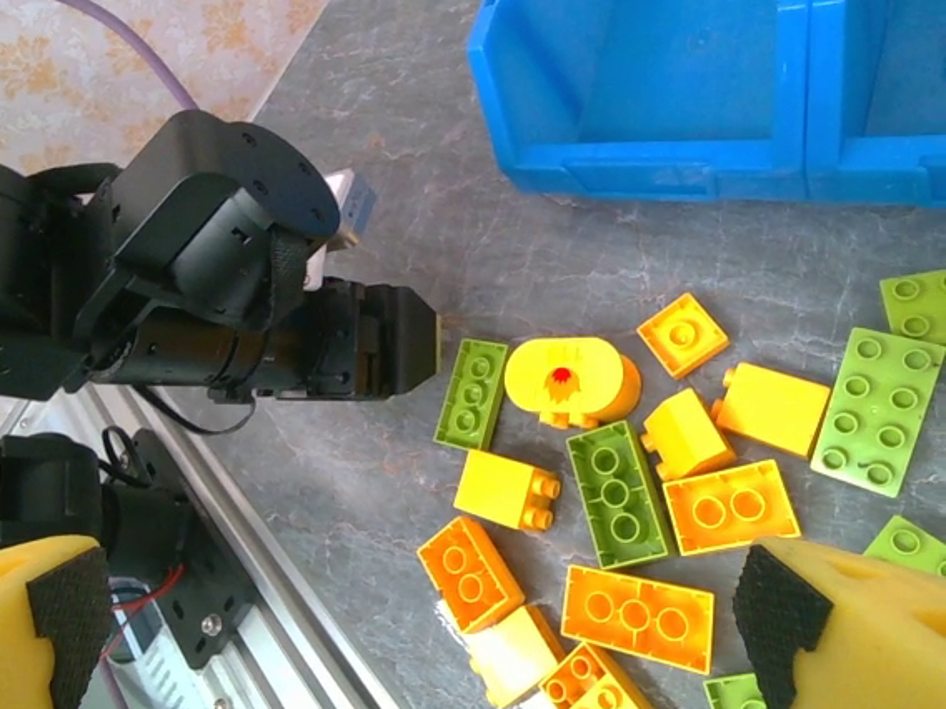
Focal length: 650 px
Q1. Which should a helper touch first if told to work through the objects from left to right in this photo, the green brick at x=881, y=395 or the green lego at x=473, y=395?
A1. The green lego

Q2. If the wrist camera rolled 180 degrees about its lens axis, on which side of the green brick at x=881, y=395 would the green lego at x=473, y=395 appear, left or right?
A2. Right

Q3. If this photo were converted to a disparity image with closer points shown lighter, which would be lighter, the green brick at x=881, y=395 or the green lego at x=473, y=395?
A3. The green brick

Q4. Advising a photographer using on-camera flash on two matching objects: which risks being overexposed, the green lego at x=473, y=395 or the green brick at x=881, y=395?
A4. The green brick

